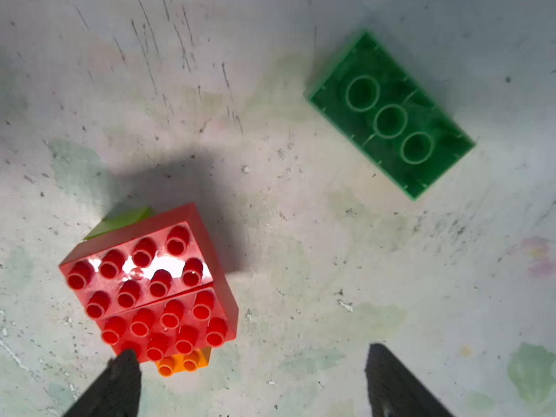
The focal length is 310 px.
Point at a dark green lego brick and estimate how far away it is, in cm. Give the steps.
Location: (370, 98)
Opposite edges: (333, 60), (442, 174)
Size in the image = √((442 - 333)² + (174 - 60)²) = 158 px
Physical size ≈ 6.5 cm
Depth = focal length × physical size / size in the image = 310 × 6.5 / 158 = 12.8 cm
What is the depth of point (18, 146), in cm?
16.9
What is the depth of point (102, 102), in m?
0.157
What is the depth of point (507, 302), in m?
0.177
